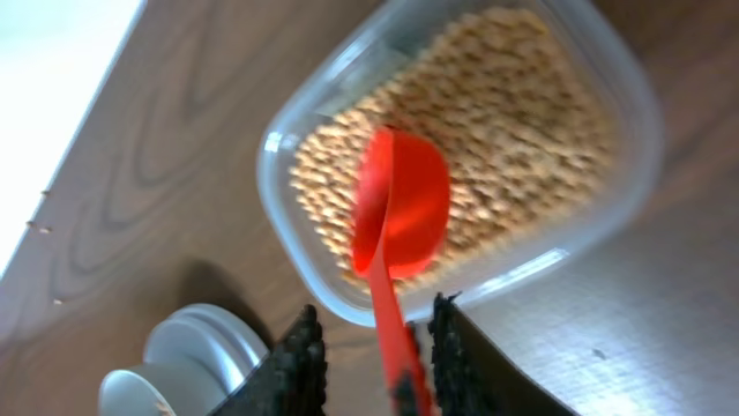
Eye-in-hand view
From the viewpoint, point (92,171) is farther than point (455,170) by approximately 239mm.
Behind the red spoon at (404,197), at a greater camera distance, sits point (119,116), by 219mm.
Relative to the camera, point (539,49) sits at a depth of 146mm.
